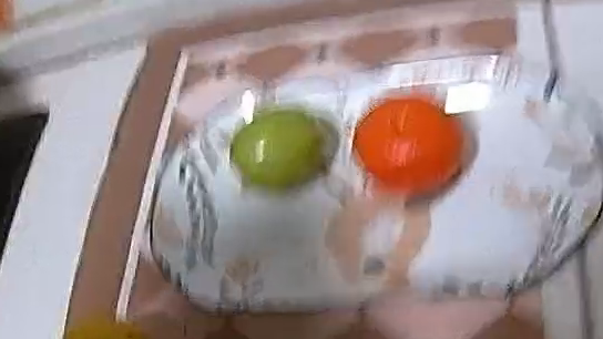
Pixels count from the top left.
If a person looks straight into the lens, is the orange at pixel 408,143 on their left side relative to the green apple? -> yes
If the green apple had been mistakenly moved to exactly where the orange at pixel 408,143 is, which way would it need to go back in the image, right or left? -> left
